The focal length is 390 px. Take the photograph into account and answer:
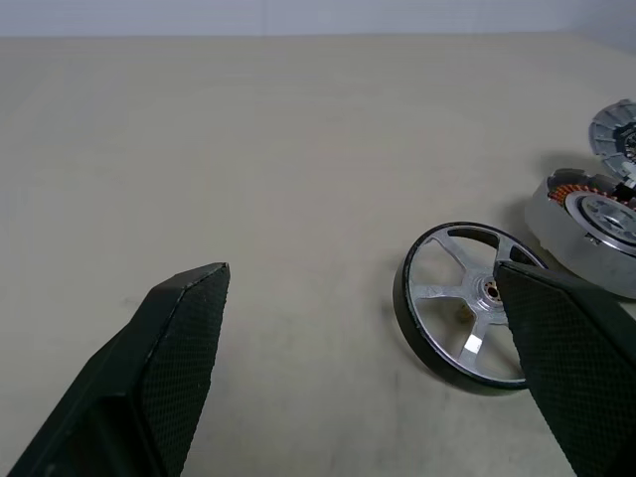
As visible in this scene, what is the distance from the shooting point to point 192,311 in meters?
0.077

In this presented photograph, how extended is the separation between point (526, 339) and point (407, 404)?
8.1 centimetres

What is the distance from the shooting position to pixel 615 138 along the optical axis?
25.2 cm

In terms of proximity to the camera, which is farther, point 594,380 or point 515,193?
point 515,193

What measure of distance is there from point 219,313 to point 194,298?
18 millimetres

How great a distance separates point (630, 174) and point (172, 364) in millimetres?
279

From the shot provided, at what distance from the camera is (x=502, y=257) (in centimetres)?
18.7

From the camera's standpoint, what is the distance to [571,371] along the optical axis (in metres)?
0.072

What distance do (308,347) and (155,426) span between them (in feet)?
0.367

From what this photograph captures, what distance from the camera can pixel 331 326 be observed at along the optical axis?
179 millimetres

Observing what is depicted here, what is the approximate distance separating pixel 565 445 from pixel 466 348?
3.26 inches

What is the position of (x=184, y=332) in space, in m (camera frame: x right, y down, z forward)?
(-0.025, 0.017, 0.072)

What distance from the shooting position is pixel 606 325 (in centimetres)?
6.5

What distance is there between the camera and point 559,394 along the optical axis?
0.075 metres

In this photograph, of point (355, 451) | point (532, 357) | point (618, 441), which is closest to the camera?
point (618, 441)

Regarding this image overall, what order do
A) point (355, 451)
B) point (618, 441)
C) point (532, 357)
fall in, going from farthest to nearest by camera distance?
point (355, 451), point (532, 357), point (618, 441)

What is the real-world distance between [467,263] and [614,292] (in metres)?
0.088

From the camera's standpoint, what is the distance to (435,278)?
19.4 cm

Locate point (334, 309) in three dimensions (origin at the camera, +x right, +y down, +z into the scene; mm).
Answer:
(8, 33, 185)

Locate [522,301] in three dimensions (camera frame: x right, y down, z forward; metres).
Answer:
(0.047, 0.014, 0.090)

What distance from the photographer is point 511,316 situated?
0.095 metres

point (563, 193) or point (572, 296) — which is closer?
point (572, 296)

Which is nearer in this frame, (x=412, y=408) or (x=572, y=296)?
(x=572, y=296)
